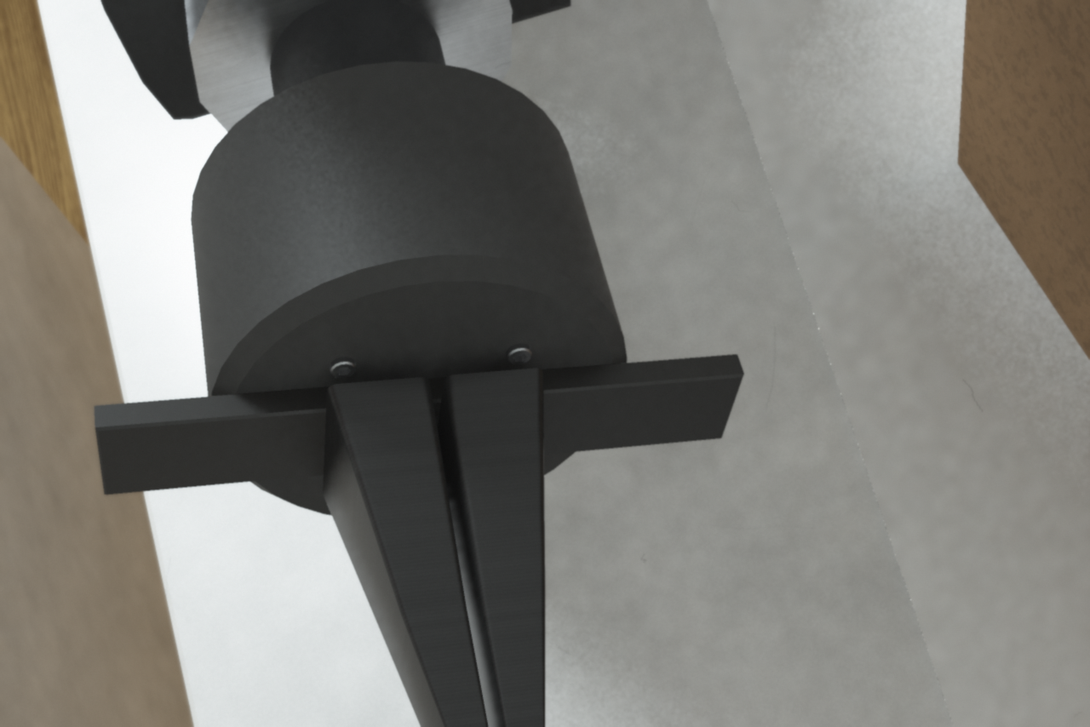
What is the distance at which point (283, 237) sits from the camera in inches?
12.19

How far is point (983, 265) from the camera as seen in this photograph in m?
0.483

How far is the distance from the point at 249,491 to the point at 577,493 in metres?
0.100

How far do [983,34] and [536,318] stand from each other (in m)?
0.185

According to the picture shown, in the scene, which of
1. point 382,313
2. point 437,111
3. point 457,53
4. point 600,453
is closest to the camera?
point 382,313

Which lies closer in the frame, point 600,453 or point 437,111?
point 437,111

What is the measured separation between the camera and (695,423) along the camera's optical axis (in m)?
0.341

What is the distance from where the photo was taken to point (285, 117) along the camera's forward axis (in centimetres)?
32.7

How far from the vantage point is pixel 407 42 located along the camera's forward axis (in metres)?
0.371

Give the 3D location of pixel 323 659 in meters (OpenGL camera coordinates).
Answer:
(-0.062, -0.083, -0.465)

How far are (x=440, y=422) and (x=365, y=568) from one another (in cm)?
3.2

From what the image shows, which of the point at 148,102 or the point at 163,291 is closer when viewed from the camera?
the point at 163,291

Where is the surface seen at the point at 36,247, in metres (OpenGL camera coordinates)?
(-0.357, 0.082, -1.162)

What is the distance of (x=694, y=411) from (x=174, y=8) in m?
0.165

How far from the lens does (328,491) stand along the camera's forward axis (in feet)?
1.075

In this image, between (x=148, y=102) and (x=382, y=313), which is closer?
(x=382, y=313)

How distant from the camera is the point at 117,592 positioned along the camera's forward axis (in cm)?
105.2

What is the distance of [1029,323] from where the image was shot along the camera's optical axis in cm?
47.2

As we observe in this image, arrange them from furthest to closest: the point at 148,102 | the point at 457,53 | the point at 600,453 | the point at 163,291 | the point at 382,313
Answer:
the point at 148,102 > the point at 163,291 > the point at 600,453 > the point at 457,53 > the point at 382,313

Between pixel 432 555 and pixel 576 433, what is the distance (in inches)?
2.09

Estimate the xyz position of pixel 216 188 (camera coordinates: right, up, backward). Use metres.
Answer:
(-0.066, 0.035, -0.333)

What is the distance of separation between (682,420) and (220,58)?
0.141 m

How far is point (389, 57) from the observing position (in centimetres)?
36.4
